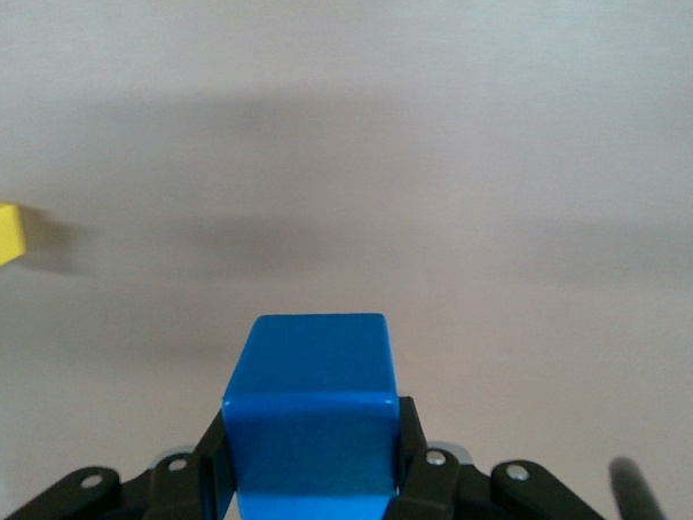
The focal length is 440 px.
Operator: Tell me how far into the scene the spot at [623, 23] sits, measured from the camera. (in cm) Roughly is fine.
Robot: ~30 centimeters
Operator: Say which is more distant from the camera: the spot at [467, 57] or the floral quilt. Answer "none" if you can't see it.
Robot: none
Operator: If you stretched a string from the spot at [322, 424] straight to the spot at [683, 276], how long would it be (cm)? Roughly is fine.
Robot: ~38 centimeters
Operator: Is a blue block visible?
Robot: yes
